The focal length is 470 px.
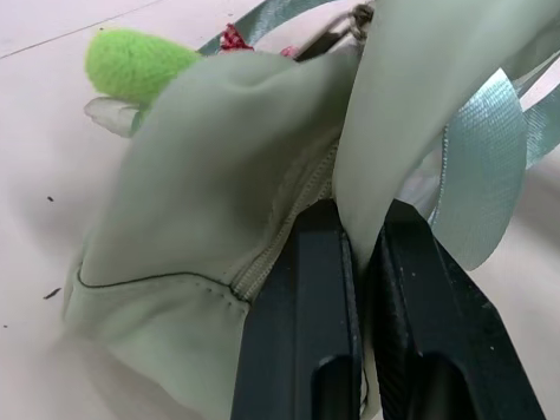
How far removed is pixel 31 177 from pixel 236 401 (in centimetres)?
19.3

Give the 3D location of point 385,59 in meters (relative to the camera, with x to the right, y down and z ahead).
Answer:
(0.017, -0.024, 0.071)

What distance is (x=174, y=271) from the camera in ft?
0.380

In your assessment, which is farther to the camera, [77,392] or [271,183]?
[77,392]

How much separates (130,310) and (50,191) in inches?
4.21

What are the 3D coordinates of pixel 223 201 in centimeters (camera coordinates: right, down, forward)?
(-1.2, -0.2, 10.3)

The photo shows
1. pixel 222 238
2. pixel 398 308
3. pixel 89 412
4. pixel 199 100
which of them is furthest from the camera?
pixel 89 412

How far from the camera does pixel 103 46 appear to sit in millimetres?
145

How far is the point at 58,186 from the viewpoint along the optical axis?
21.3 centimetres

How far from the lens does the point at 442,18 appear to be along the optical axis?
6.9 centimetres

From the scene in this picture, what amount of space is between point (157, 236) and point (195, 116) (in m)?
0.032

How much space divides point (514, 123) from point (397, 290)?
59 mm

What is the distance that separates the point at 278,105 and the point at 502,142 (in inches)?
2.05

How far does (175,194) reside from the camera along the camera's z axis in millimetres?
98

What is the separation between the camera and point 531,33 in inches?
3.00

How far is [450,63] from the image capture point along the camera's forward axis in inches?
2.68

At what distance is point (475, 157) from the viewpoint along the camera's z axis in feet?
0.335

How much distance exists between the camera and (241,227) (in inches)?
4.26

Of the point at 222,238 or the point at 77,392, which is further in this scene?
the point at 77,392

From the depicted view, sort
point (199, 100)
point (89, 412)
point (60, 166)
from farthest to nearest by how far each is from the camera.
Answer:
point (60, 166)
point (89, 412)
point (199, 100)

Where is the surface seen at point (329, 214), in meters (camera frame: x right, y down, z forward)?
(0.008, 0.001, 0.077)

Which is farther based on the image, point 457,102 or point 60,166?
point 60,166

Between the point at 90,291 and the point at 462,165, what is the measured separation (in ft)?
0.328
